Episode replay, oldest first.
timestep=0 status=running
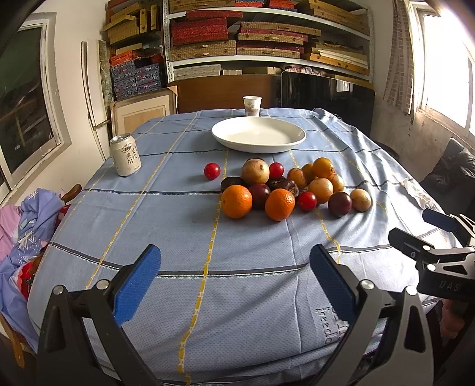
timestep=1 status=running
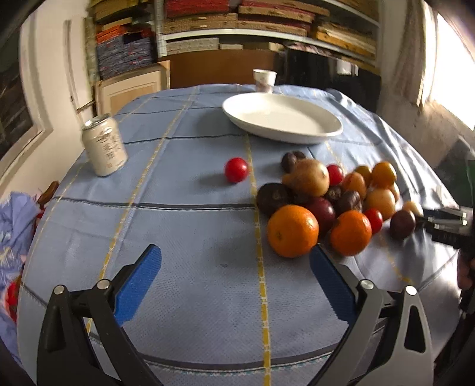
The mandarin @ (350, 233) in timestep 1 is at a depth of 139 mm.
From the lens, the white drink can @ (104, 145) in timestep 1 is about 215 mm away.
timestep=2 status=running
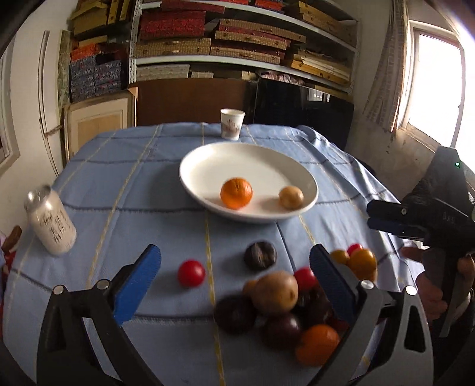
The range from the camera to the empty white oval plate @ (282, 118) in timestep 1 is 382 mm.
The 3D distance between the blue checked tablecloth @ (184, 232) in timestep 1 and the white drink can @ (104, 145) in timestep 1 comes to 184 mm.
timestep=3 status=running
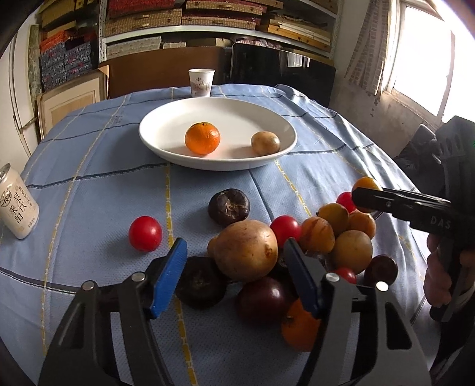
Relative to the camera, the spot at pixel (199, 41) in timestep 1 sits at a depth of 979 mm.
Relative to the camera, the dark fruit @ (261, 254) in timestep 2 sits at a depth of 209 mm.
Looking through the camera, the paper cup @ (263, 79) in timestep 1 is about 493 mm away.
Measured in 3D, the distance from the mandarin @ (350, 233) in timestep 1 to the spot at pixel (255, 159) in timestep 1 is 177 mm.
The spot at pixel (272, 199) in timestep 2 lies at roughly 319 mm from the camera.
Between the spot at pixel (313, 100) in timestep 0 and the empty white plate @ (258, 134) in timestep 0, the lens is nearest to the empty white plate @ (258, 134) in timestep 0.
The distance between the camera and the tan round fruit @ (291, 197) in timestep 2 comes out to 283 mm.
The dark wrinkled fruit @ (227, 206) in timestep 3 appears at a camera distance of 176 mm.
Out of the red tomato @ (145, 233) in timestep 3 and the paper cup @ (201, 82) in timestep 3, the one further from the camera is the paper cup.
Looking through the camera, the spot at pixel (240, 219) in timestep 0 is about 268 mm away.
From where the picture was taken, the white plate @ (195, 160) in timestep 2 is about 357 mm away.
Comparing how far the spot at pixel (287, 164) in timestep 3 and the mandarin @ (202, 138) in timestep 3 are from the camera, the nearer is the mandarin @ (202, 138) in timestep 3.
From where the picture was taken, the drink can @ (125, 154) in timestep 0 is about 348 mm away.
